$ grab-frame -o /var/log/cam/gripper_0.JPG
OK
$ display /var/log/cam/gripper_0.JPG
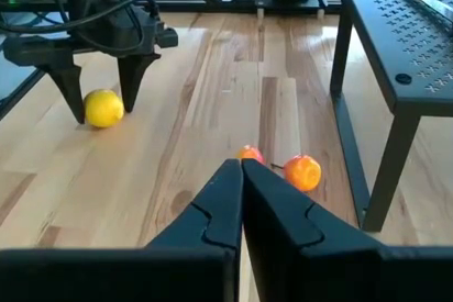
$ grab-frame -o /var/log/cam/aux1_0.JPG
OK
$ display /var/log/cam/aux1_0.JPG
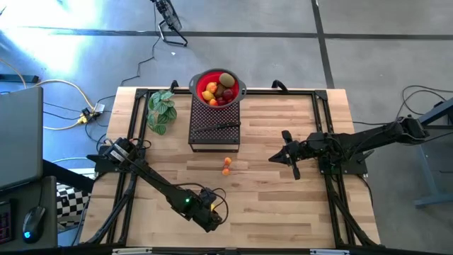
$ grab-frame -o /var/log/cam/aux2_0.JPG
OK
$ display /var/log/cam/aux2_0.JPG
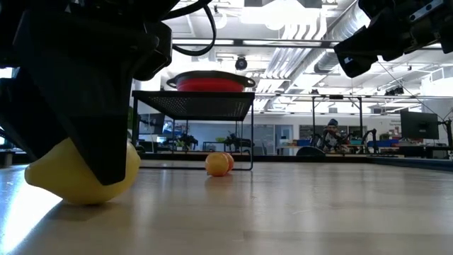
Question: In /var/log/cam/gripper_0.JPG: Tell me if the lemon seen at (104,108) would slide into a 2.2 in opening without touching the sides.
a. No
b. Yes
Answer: b

